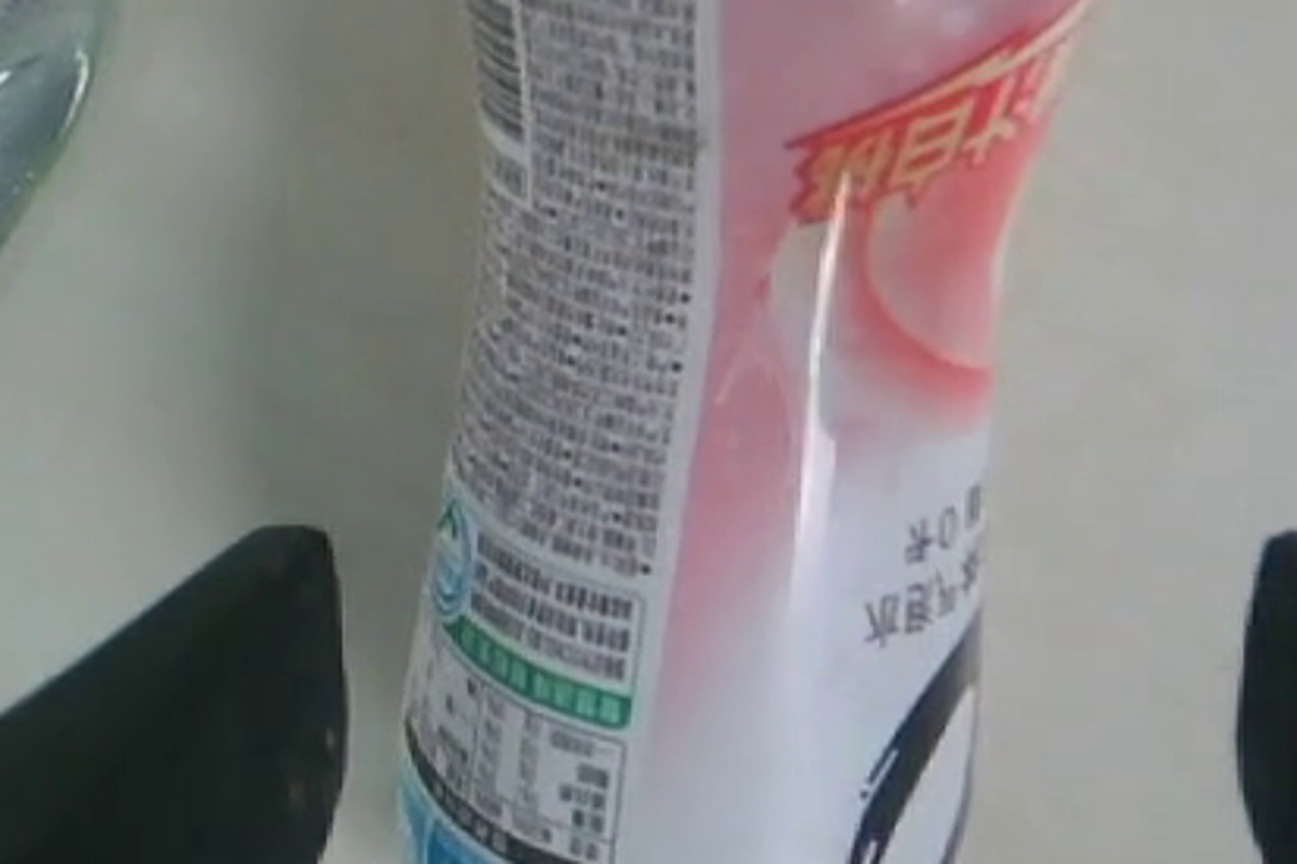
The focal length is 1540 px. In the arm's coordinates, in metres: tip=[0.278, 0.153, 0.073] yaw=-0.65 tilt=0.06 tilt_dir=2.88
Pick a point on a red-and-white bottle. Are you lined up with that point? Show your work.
Red-and-white bottle: pixel (736, 309)
Spot straight below the gripper: (818, 480)
Error right in the image ≈ -0.008 m
Error up in the image ≈ 0.017 m
Image right, in the arm's axes = (cos(yaw), sin(yaw)) = (cos(-0.65), sin(-0.65)) = (0.796, -0.605)
Image up, in the arm's axes = (-sin(yaw), cos(yaw)) = (0.605, 0.796)
Move = error right · image right + error up · image up = -0.008 · (0.796, -0.605) + 0.017 · (0.605, 0.796) = (0.004, 0.018) m
Target = tip + move = (0.278, 0.153) + (0.004, 0.018) = (0.282, 0.171) m
Distance to move = √(0.004² + 0.018²) = 0.018 m
Lined up (within 0.02 m)? 0.018 < 0.02, so yes
